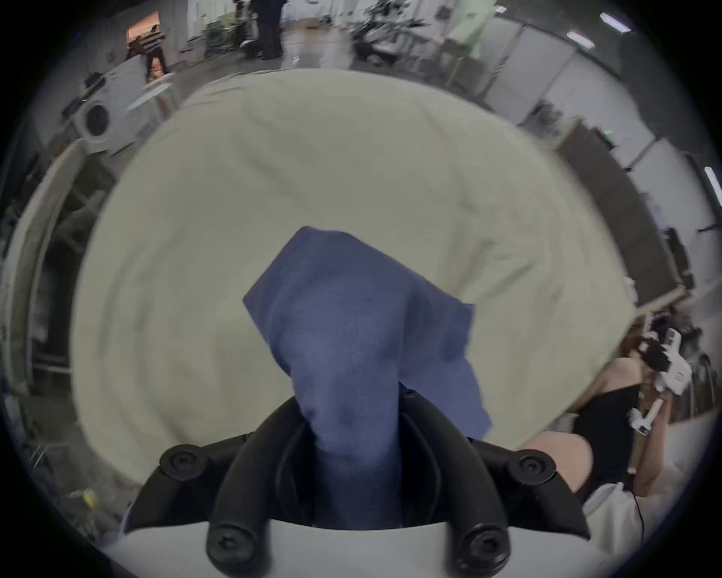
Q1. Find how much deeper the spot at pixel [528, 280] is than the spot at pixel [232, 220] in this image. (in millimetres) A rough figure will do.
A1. 43 millimeters

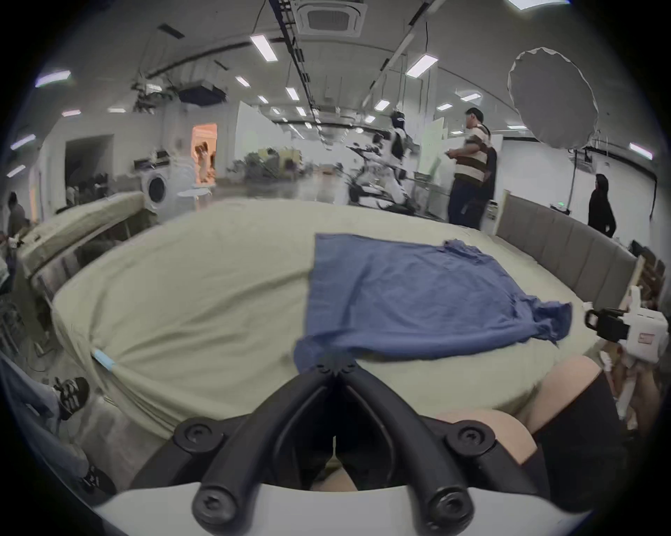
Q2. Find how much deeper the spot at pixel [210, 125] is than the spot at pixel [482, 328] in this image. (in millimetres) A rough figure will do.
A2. 4762 millimeters

